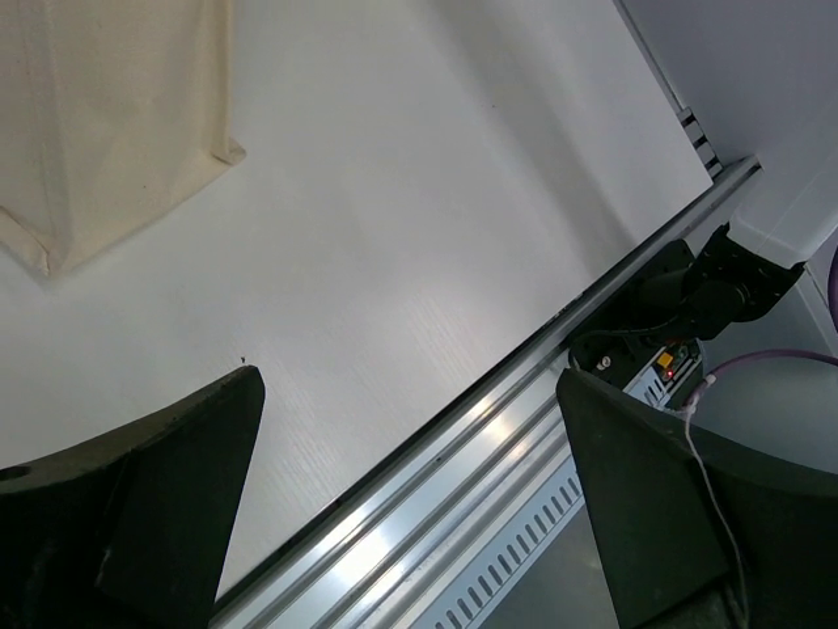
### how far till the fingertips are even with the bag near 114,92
That'd be 0.150m.

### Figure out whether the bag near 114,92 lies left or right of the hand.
Hmm, left.

